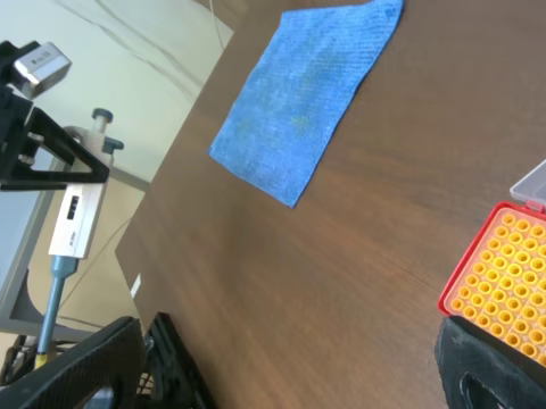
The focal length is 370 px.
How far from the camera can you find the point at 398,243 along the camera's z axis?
0.344m

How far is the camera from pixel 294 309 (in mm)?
411

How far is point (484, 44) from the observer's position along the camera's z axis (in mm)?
353

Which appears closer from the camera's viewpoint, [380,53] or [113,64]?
[380,53]

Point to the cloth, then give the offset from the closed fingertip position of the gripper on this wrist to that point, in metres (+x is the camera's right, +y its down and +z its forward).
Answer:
(309, 97), offset (0.049, -0.184, 0.431)

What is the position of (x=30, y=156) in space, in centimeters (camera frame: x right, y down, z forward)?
(-20.4, -4.1, 32.1)

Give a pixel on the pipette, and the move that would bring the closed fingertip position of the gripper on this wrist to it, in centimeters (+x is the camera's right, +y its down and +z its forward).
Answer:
(75,216), offset (-18.3, -2.0, 24.5)

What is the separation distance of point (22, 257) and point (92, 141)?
1095 mm

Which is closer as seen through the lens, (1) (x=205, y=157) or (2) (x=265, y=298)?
(2) (x=265, y=298)

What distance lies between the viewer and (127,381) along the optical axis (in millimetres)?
89

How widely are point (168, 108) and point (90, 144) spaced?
1330 millimetres

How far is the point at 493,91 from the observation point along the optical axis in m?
0.329

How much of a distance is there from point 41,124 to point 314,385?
340 millimetres

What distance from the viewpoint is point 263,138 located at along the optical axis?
1.911 feet

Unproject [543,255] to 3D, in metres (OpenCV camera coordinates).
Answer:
(0.157, 0.029, 0.208)

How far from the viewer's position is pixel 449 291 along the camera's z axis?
9.33 inches

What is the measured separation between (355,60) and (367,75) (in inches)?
1.50

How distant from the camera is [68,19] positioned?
52.50 inches

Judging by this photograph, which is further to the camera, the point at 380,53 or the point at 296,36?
the point at 296,36
